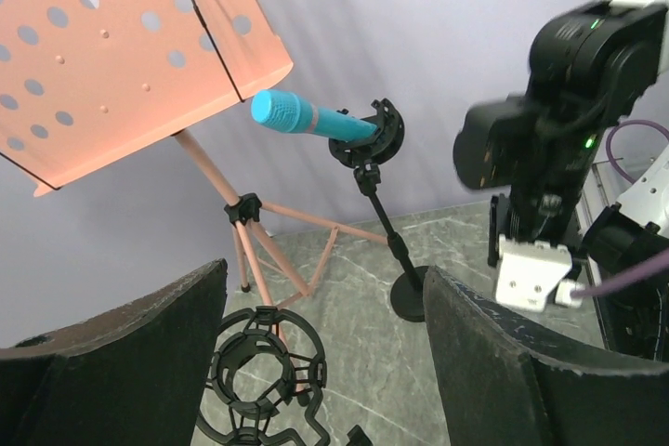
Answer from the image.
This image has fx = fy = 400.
Q: which way to nudge the arm for the stand located at <362, 155>, left or right
A: right
Q: How far ahead of the fingertips is the stand located at <362, 155>, measured along the gripper's pointing direction, in cm?
A: 33.2
